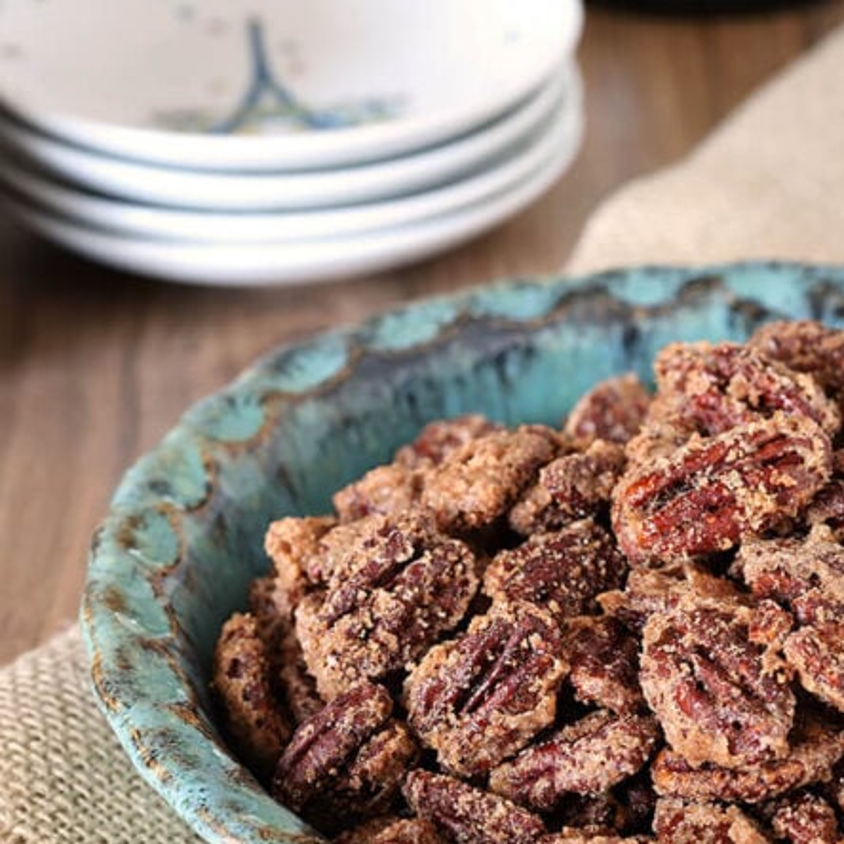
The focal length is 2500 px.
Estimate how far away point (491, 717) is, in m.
0.353
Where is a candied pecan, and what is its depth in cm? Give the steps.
Position in the image: (719, 489)
Endpoints: (616, 533), (829, 443)
Size in pixels = sqrt((829 - 616)^2 + (533 - 443)^2) = 231 px
True size: about 3.4 cm
Depth = focal length * true size / size in pixels = 2500 * 3.4 / 231 = 36.8 cm
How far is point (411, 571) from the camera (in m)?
0.372
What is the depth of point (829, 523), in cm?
37.1
